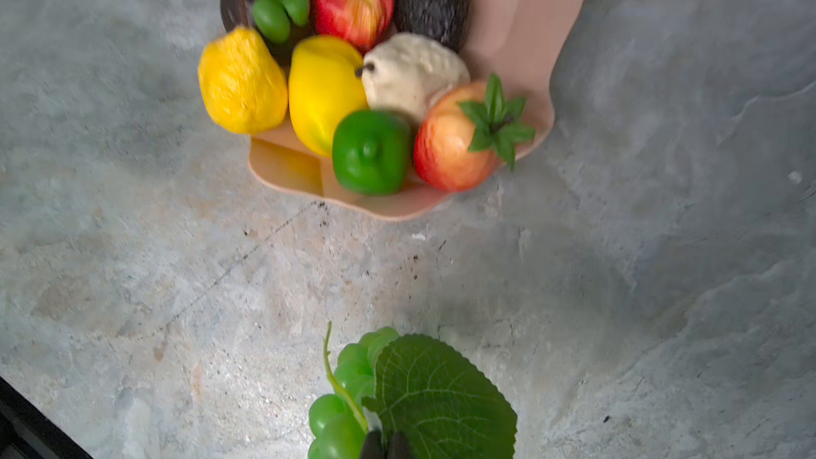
**Question:** Looking at this photo, which side of the yellow lemon holds the cream pear, left or right?
**Answer:** right

**Question:** If a sideways scanning beam hits the cream pear after the yellow lemon, is it travelling toward the left or right?
**Answer:** right

